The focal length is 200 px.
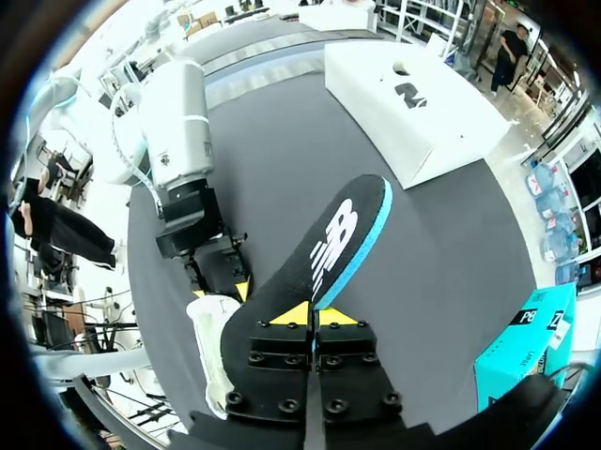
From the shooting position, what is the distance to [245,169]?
0.382 m

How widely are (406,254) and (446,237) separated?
96 mm

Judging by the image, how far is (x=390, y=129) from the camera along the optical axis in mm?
293

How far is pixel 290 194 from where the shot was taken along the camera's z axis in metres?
0.356

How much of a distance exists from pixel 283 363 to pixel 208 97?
2.550 ft

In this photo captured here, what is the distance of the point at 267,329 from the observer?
0.081m

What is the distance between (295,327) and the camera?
0.084 metres

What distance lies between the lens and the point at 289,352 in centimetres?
7.2

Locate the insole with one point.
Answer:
(344, 240)

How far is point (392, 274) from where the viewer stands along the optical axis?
0.996 ft

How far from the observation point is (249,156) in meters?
0.392

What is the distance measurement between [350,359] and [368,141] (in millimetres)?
411

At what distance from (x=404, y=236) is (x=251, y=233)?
0.887 ft

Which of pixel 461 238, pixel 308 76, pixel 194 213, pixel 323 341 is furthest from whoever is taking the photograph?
pixel 308 76

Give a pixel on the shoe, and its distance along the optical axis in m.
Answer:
[211, 347], 0.219 m

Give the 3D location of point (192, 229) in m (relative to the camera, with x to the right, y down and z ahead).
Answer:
(-0.138, -0.002, 0.192)

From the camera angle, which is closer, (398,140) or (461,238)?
(398,140)

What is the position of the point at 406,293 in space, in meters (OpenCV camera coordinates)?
(0.152, 0.105, 0.292)

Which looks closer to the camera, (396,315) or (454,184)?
(396,315)
